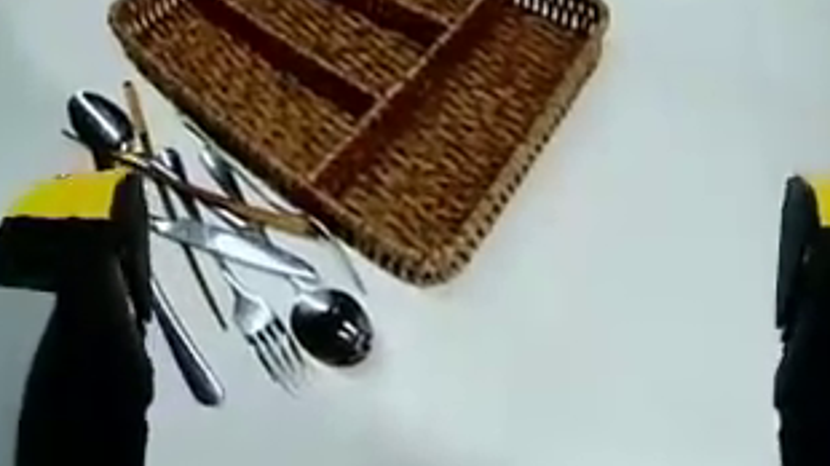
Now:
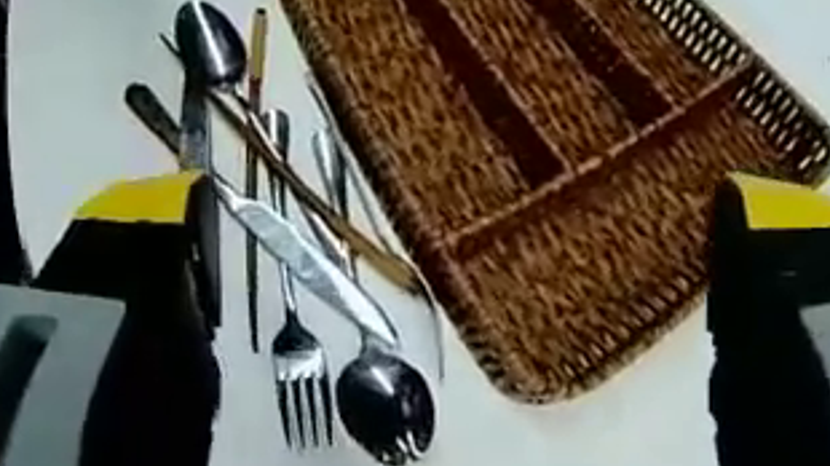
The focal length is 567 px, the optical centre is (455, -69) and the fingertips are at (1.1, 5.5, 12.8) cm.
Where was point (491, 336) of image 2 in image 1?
[383, 244]
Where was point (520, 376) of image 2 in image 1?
[416, 265]
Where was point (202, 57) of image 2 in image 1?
[98, 134]
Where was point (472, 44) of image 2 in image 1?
[287, 42]
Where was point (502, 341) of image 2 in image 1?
[393, 245]
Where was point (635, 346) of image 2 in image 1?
[496, 212]
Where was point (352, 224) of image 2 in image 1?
[250, 204]
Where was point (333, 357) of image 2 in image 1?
[278, 305]
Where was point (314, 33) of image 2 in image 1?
[171, 80]
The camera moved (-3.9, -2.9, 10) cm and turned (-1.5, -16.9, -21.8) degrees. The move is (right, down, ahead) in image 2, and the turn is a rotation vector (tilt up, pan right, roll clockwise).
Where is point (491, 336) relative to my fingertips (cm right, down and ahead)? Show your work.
In image 1: (383, 244)
Lens distortion: too large to triangulate
Depth by eye ~ 20.2 cm
Right of the camera ~ 1.5 cm
Down from the camera ~ 17.8 cm
Offset = (right, down, depth) - fingertips = (1.5, 17.8, 20.2) - (1.1, 5.5, 12.8) = (0.4, 12.3, 7.4) cm
Between the fingers? no
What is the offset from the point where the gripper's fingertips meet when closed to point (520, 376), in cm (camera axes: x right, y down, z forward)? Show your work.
In image 1: (416, 265)
Lens distortion: too large to triangulate
Depth by eye ~ 18.6 cm
Right of the camera ~ 2.8 cm
Down from the camera ~ 19.1 cm
Offset = (right, down, depth) - fingertips = (2.8, 19.1, 18.6) - (1.1, 5.5, 12.8) = (1.7, 13.6, 5.8) cm
Between the fingers? no
